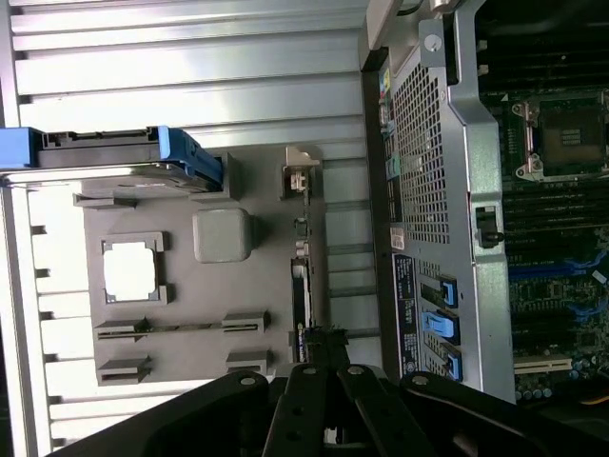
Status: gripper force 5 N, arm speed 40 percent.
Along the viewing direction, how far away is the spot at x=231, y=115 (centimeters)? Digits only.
34.4
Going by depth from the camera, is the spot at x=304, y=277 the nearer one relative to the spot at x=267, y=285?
yes
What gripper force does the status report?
5 N
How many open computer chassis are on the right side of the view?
There is one open computer chassis.
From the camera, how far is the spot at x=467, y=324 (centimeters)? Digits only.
19.1
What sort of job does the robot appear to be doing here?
It seems to be handling computer parts between a grey holding fixture and an open computer chassis.
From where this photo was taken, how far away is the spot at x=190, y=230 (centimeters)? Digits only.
33.9
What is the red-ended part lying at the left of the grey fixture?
Its ends are blue, not red, and it looks like a dark drive caddy or similar computer part.
